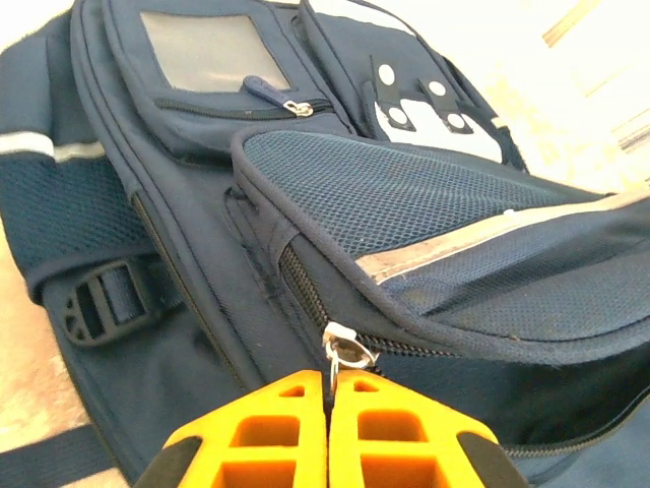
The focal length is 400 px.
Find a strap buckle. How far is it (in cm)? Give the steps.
Location: (114, 302)
Endpoints: (93, 270), (122, 336)
Size in the image = √((122 - 93)² + (336 - 270)²) = 72 px
Real size ≈ 3.6 cm
Depth = focal length · real size / size in the image = 400 · 3.6 / 72 = 20.0 cm
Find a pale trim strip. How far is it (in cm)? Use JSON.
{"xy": [387, 264], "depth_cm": 10.8}
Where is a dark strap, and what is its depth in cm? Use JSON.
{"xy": [79, 446], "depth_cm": 19.9}
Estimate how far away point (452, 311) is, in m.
0.100
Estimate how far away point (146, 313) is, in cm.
20.2
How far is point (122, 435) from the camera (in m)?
0.196
